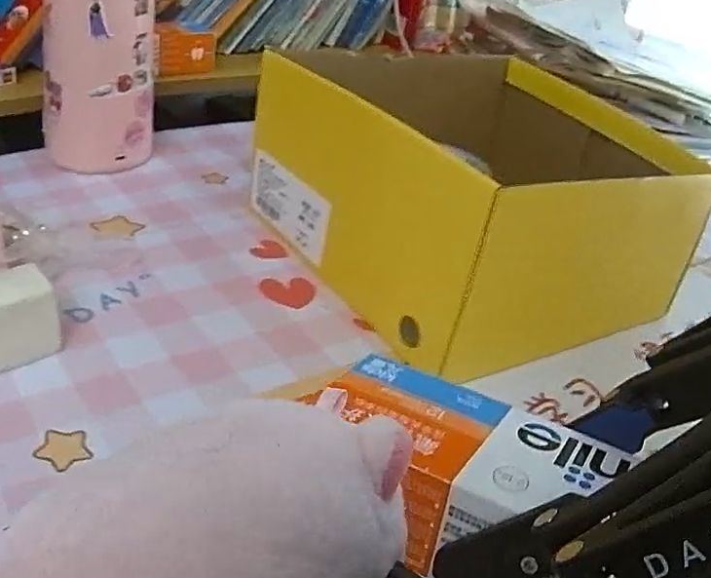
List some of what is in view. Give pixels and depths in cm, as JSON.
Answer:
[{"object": "pink plush pig", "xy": [187, 566], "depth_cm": 10.1}]

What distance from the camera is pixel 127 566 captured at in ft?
0.327

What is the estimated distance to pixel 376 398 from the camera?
234mm

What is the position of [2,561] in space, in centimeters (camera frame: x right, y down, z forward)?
(-5.7, 4.4, 10.3)

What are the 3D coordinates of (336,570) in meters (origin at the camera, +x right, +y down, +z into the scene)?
(-0.002, 0.046, 0.114)

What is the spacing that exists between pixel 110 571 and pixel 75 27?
0.460 metres

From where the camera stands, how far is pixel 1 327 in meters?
0.314

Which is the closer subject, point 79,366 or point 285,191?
point 79,366

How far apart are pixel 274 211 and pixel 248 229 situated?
0.021 metres

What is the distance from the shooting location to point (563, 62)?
703mm

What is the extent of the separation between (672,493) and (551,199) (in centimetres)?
22.4

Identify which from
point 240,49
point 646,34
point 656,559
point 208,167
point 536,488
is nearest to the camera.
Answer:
point 656,559

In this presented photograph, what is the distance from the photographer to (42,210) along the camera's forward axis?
467 millimetres

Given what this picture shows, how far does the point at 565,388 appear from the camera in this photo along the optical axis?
1.347 feet

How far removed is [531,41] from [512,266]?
470 mm

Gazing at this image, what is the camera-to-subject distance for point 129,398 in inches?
13.00

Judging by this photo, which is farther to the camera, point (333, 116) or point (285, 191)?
point (285, 191)

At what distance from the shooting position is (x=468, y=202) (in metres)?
0.334
